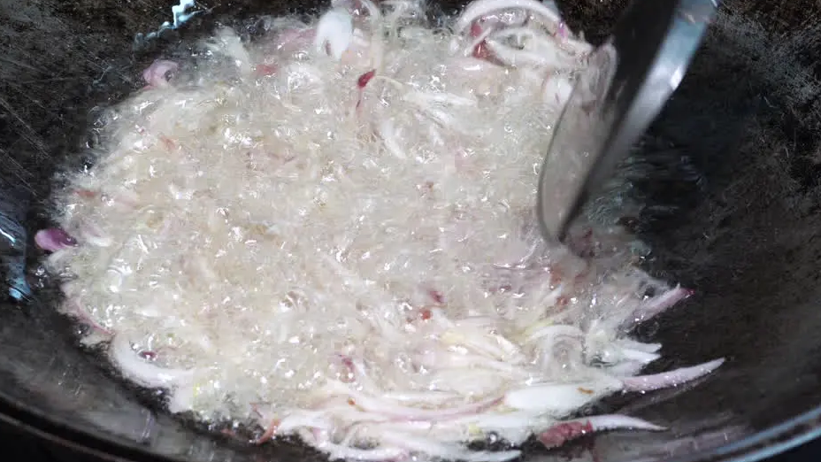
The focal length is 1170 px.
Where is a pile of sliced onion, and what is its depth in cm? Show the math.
Pixel: (358, 236)
Endpoints: (75, 174), (721, 361)
Apparent size = √((721 − 75)² + (361 − 174)²) = 673 px
Physical size ≈ 20.0 cm
Distance from the camera = focal length × physical size ÷ apparent size = 1170 × 20.0 ÷ 673 = 34.8 cm
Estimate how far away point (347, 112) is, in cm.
38.6
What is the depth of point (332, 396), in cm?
30.7
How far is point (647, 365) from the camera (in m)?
0.320
